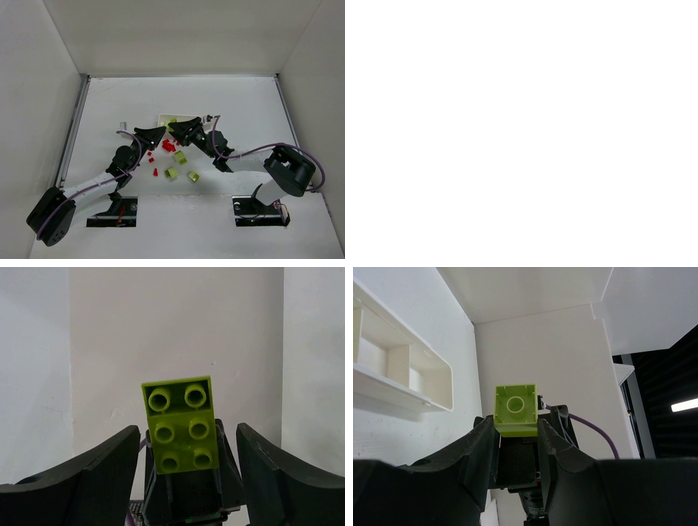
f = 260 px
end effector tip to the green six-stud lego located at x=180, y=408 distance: 0.8 in
